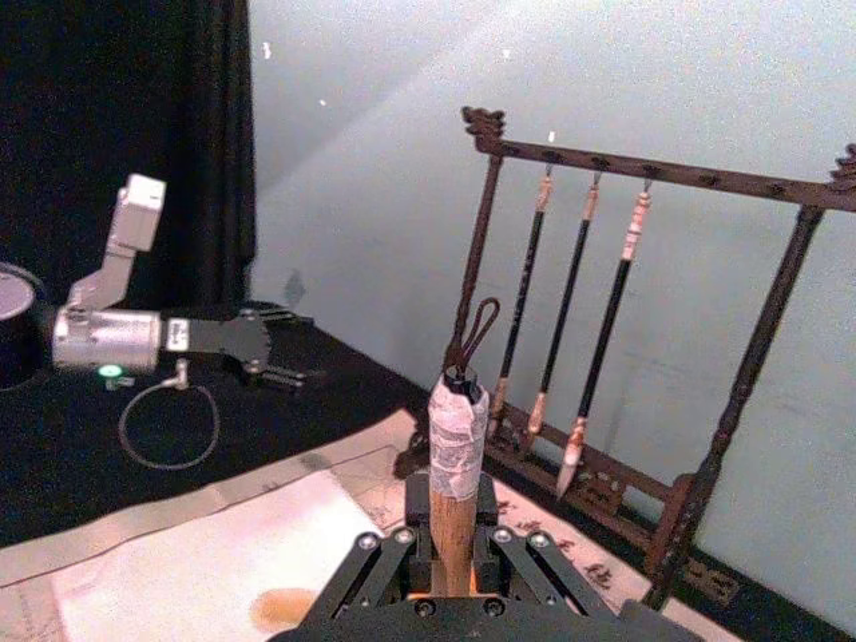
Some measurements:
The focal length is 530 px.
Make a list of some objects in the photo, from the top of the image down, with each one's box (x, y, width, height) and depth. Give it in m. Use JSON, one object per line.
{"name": "black curtain", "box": [0, 0, 255, 308], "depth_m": 0.873}
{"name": "dark wooden brush rack", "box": [447, 108, 409, 501], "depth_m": 0.449}
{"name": "beige printed mat", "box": [0, 411, 738, 231], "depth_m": 0.566}
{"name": "white paper sheet", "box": [54, 471, 323, 171], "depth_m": 0.394}

